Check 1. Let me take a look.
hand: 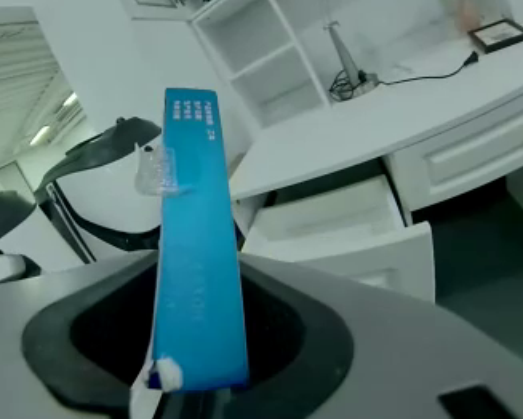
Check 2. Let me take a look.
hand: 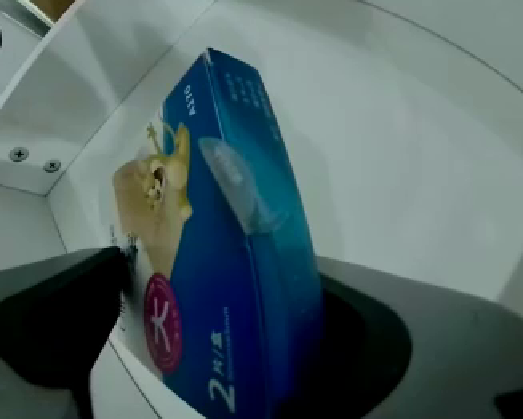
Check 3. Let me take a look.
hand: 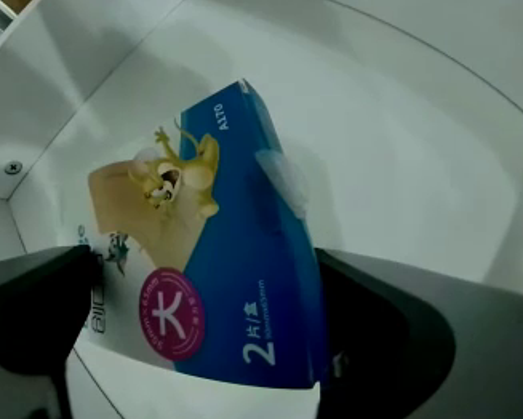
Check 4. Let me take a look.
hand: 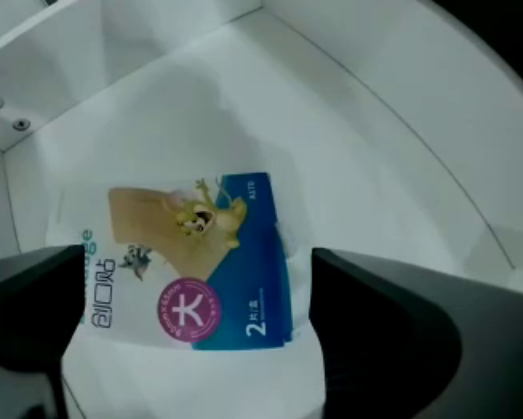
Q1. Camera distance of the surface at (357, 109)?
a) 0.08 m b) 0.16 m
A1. b) 0.16 m

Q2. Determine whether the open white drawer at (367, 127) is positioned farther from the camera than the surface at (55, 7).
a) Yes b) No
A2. a) Yes

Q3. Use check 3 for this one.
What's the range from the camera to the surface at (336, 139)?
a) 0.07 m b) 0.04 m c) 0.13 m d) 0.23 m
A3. c) 0.13 m

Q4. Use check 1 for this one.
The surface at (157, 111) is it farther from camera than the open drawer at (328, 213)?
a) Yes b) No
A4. a) Yes

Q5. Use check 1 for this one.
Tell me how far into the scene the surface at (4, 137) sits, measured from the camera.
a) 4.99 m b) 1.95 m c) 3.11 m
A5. c) 3.11 m

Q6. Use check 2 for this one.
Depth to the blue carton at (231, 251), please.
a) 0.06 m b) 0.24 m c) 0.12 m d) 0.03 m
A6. a) 0.06 m

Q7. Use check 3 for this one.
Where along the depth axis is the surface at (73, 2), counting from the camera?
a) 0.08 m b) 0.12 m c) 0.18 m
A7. a) 0.08 m

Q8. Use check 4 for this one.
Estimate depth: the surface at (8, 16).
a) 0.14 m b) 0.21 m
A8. b) 0.21 m

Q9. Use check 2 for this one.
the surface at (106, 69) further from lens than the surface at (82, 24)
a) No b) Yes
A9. b) Yes

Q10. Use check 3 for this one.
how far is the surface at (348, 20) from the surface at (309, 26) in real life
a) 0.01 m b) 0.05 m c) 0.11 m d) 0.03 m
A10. d) 0.03 m

